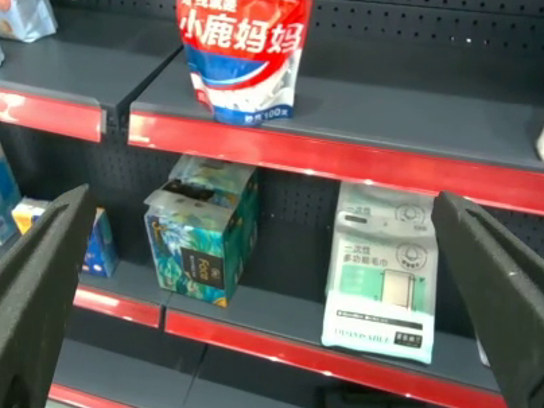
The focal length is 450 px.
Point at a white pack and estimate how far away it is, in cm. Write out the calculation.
Pixel: (383, 276)
Edge pixels: (330, 266), (434, 279)
Size in pixels = √((434 − 330)² + (279 − 266)²) = 105 px
Real size ≈ 16.5 cm
Depth = focal length × real size / size in pixels = 450 × 16.5 / 105 = 70.7 cm
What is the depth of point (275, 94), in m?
0.468
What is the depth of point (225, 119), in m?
0.485
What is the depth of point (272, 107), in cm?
47.6
